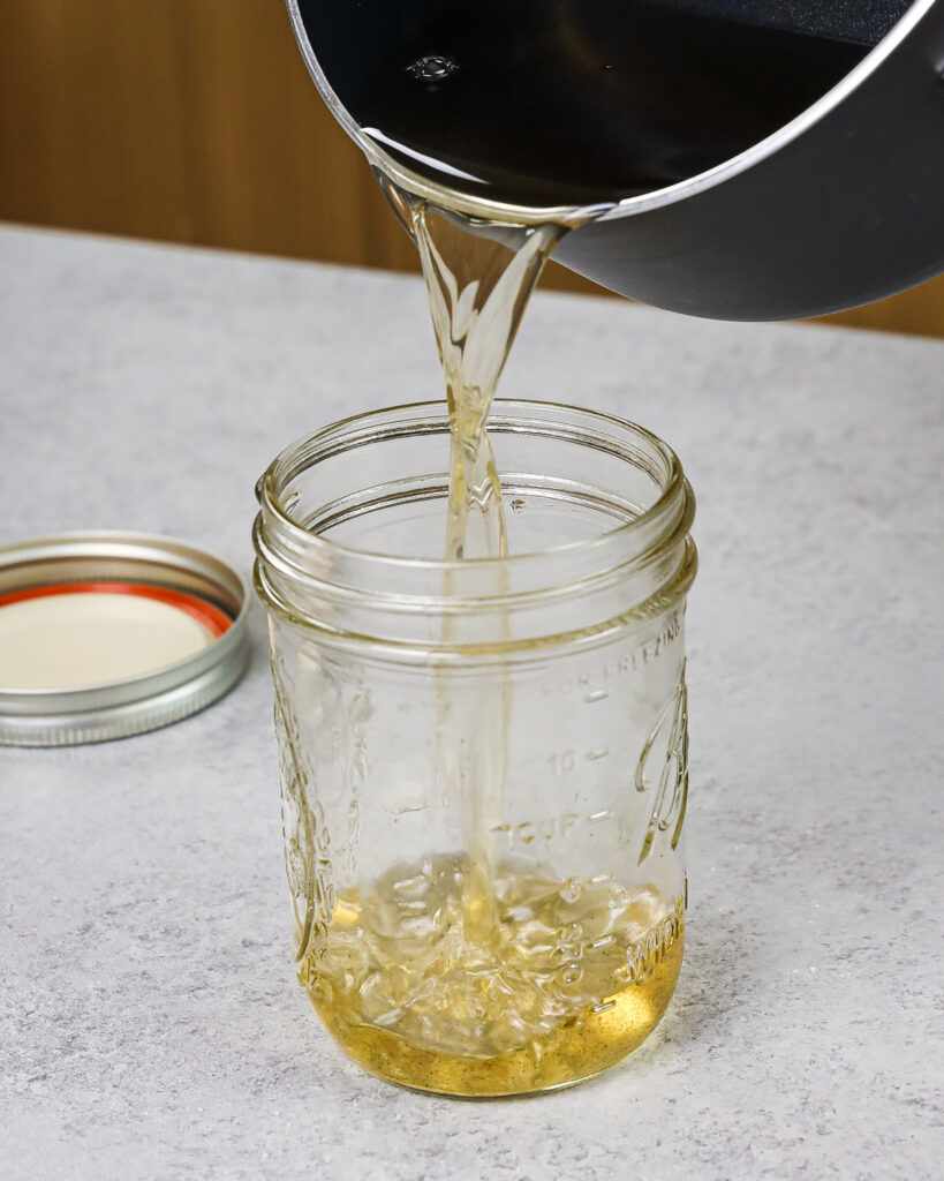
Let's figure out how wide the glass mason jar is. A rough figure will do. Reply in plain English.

The span of the glass mason jar from edge to edge is 8 cm.

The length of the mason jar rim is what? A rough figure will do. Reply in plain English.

The span of the mason jar rim along its longest direction is 8 cm.

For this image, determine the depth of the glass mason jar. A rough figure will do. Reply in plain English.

The camera is separated from the glass mason jar by 50 cm.

